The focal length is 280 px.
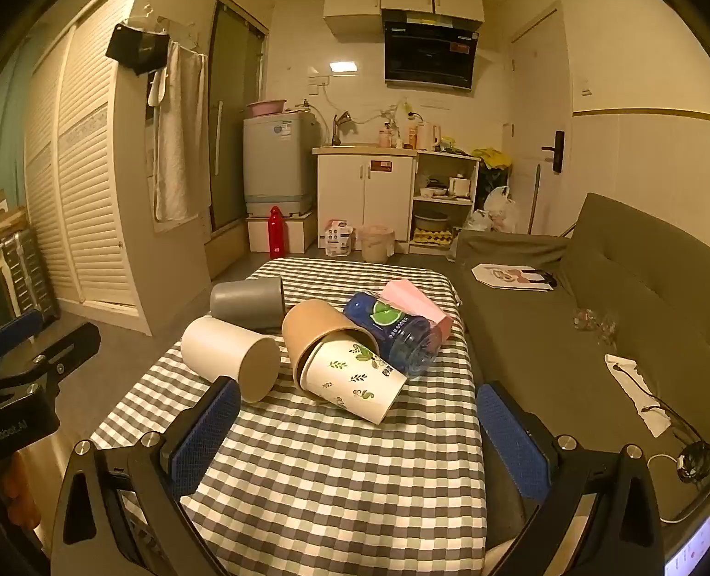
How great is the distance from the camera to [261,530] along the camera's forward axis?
0.474ft

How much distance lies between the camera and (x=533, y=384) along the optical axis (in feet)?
1.783

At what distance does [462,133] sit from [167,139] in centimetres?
218.5

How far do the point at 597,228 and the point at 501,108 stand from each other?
1.734 meters

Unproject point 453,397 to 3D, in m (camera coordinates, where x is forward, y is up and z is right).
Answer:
(0.275, -0.117, 0.105)

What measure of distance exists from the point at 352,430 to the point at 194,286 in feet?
5.194

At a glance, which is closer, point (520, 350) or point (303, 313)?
point (303, 313)

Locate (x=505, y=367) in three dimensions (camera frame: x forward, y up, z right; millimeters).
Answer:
(614, -194, 374)

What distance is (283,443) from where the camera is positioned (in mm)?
224

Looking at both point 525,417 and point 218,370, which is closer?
point 525,417

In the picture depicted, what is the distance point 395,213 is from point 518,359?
5.288 ft

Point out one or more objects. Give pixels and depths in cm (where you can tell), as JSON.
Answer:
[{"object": "brown cup", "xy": [321, 334], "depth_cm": 24.4}, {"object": "blue water bottle", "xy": [397, 329]}, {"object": "white cup", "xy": [229, 351], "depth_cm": 24.6}, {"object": "pink box", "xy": [416, 302], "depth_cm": 35.4}, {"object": "grey cup", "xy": [248, 302], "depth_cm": 35.5}, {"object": "grey sofa", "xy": [537, 333], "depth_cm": 71.4}]

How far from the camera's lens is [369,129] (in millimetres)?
2154

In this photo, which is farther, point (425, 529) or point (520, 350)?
point (520, 350)

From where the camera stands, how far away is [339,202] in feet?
6.803

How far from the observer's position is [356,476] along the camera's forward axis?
0.197 m

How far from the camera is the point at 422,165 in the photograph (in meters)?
2.075

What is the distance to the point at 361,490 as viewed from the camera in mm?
185
